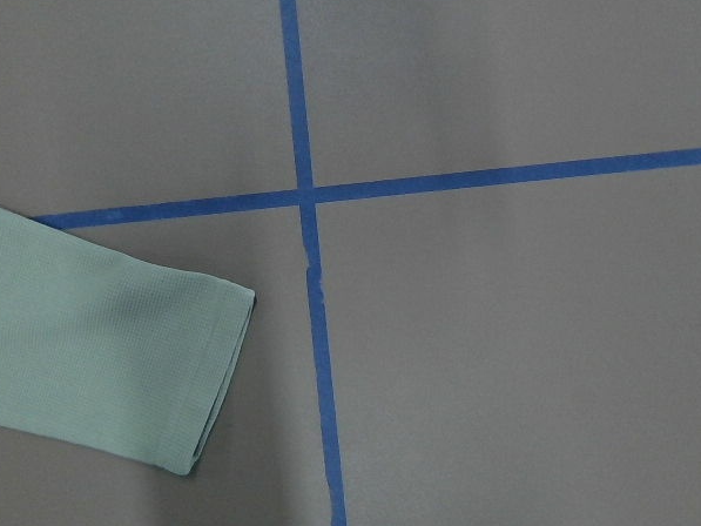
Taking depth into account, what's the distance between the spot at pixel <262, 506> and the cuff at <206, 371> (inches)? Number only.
3.6

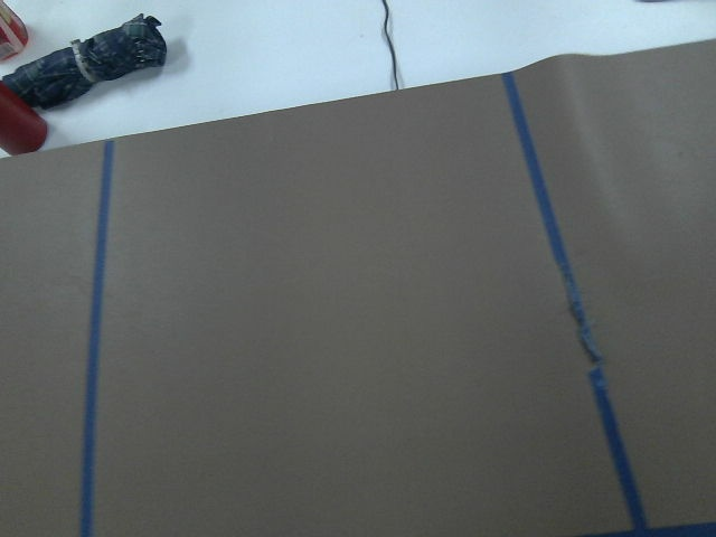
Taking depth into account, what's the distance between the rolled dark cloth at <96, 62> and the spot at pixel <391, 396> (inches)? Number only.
22.9

